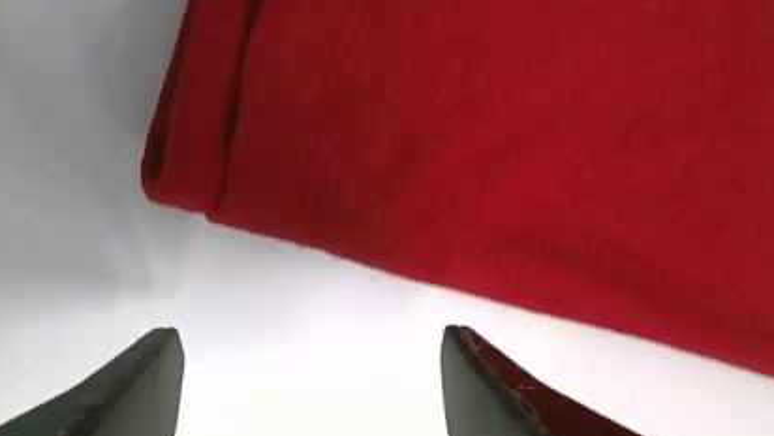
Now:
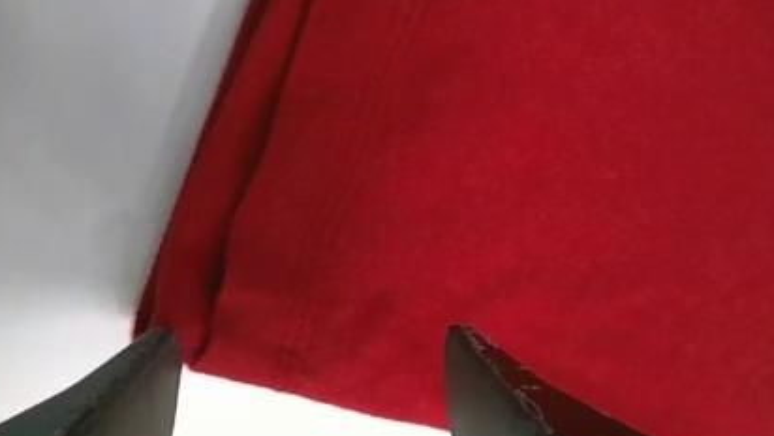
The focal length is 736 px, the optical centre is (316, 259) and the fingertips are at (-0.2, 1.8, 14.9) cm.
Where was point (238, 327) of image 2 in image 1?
[257, 171]
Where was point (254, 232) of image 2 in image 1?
[268, 66]
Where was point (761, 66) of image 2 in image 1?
out of view
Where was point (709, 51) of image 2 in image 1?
out of view
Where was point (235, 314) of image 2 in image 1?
[254, 157]
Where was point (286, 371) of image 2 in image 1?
[312, 221]
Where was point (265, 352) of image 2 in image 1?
[289, 199]
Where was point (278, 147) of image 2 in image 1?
out of view
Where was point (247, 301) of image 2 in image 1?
[265, 143]
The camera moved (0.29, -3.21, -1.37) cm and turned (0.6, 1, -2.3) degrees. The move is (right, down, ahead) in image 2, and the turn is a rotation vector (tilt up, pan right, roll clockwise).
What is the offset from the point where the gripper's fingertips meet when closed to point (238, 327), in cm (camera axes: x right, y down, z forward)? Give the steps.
In image 1: (257, 171)
Lens distortion: small
Without the rotation = (257, 171) rotated by (-0.6, -1, 2.3) degrees = (248, 176)
Shift in y = 176 − 327 = -151 px
Pixels from centre = 176 − 259 = -83 px
Depth = (focal length × move down − pixels from centre × move ahead) ÷ shift = (736 × (-3.21) − (-83) × (-1.37)) ÷ (-151) = (-2362.56 − 113.71) ÷ (-151) = -2476.27 ÷ (-151) = 16.4 cm
Right of the camera = (x − centre x) × depth ÷ focal length = (238 − 316) × 16.4 ÷ 736 = -1.7 cm
Down from the camera = (y − centre y) × depth ÷ focal length = (327 − 259) × 16.4 ÷ 736 = 1.5 cm
From the fingertips = (right, down, depth) − fingertips = (-1.7, 1.5, 16.4) − (-0.2, 1.8, 14.9) = (-1.5, -0.3, 1.5) cm
Is that point where the fingertips would close? maybe
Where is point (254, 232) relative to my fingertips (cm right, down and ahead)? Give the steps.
In image 1: (268, 66)
Lens distortion: small
Without the rotation = (268, 66) rotated by (-0.6, -1, 2.3) degrees = (263, 72)
Shift in y = 72 − 232 = -160 px
Pixels from centre = 72 − 259 = -187 px
Depth = (focal length × move down − pixels from centre × move ahead) ÷ shift = (736 × (-3.21) − (-187) × (-1.37)) ÷ (-160) = (-2362.56 − 256.19) ÷ (-160) = -2618.75 ÷ (-160) = 16.4 cm
Right of the camera = (x − centre x) × depth ÷ focal length = (254 − 316) × 16.4 ÷ 736 = -1.4 cm
Down from the camera = (y − centre y) × depth ÷ focal length = (232 − 259) × 16.4 ÷ 736 = -0.6 cm
From the fingertips = (right, down, depth) − fingertips = (-1.4, -0.6, 16.4) − (-0.2, 1.8, 14.9) = (-1.2, -2.4, 1.5) cm
Is that point where the fingertips would close? no
